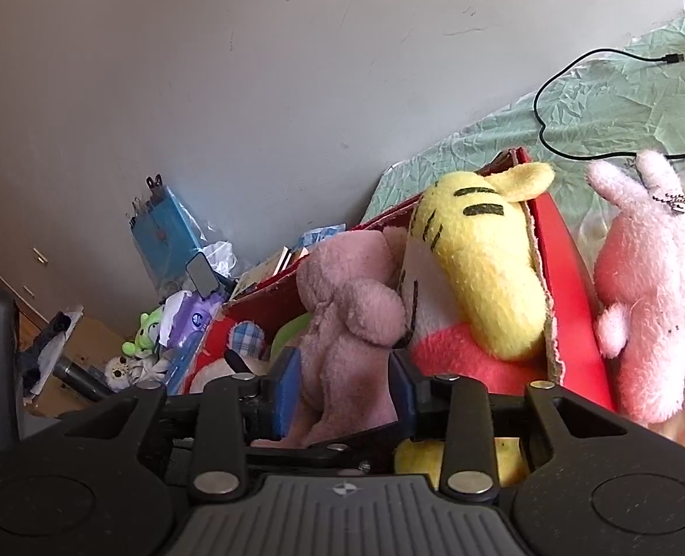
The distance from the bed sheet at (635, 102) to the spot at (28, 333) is 283.7 cm.
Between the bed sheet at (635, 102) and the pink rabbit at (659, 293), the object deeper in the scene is the bed sheet.
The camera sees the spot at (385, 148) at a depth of 68.6 cm.
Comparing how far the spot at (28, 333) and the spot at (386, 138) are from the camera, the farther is the spot at (28, 333).
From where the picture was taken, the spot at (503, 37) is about 49.0 cm away.
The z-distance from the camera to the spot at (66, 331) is 106.4 cm.
